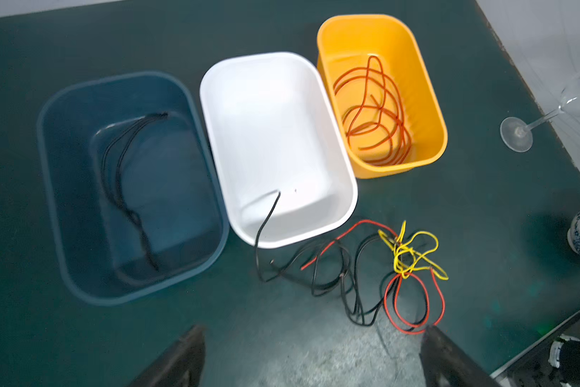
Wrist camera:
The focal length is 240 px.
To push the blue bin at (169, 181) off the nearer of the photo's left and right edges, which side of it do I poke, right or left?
Right
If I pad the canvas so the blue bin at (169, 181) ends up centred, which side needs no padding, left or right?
Right
